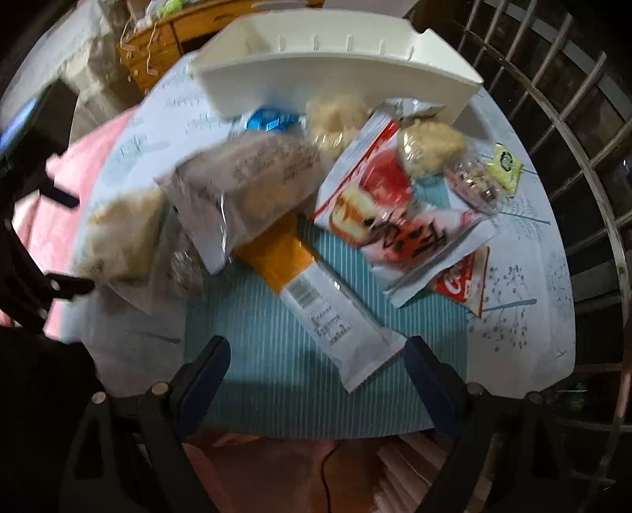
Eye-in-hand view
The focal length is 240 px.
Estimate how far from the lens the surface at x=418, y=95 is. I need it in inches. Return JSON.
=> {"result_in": 7.5}
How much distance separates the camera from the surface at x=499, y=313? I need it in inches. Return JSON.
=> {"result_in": 7.0}
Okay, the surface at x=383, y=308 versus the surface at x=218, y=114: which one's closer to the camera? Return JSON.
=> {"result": "surface at x=383, y=308"}
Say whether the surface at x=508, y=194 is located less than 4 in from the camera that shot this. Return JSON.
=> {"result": false}
